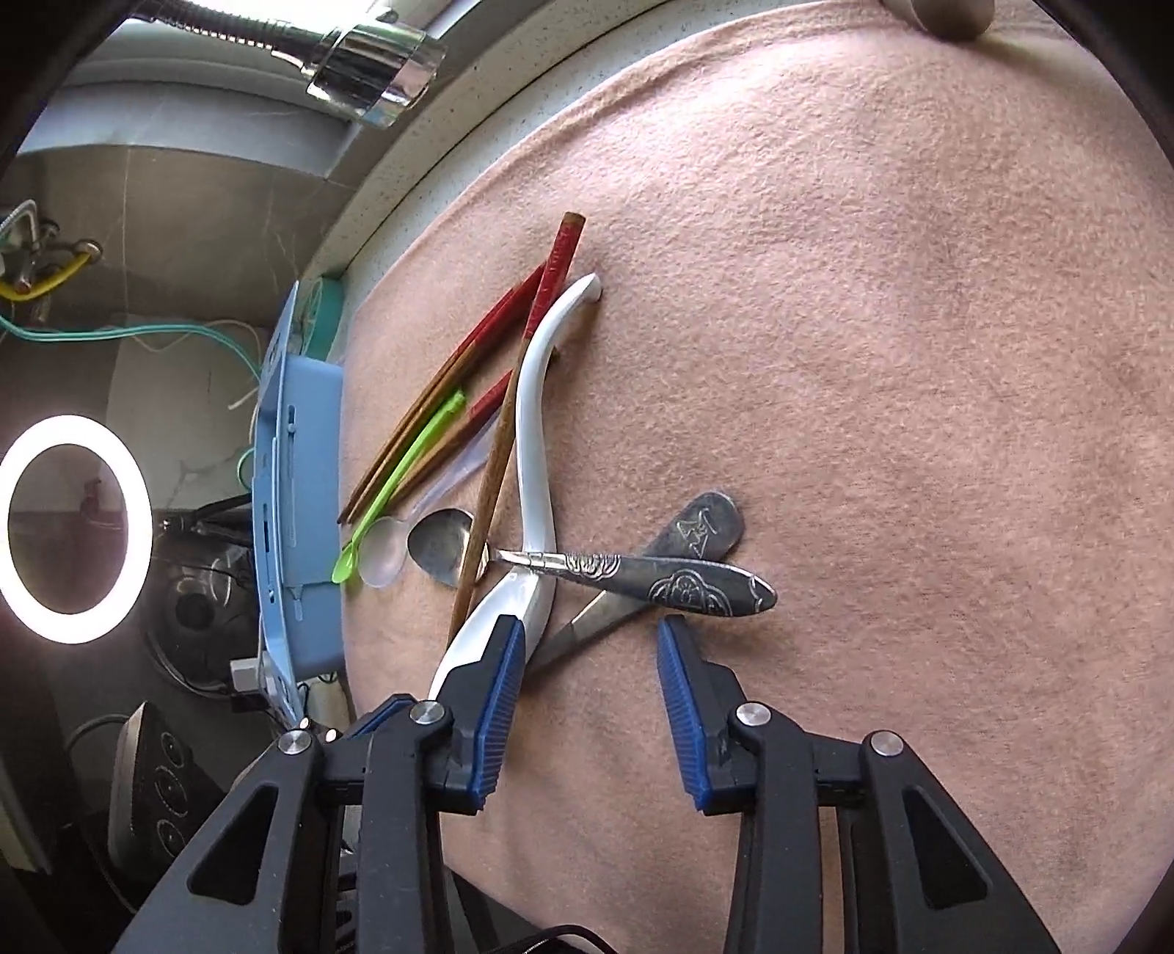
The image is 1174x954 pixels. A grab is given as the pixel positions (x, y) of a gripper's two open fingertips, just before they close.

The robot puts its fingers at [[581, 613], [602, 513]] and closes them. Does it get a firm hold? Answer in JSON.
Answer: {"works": true}

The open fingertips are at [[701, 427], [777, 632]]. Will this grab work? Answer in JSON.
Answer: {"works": false, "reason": "off_balance"}

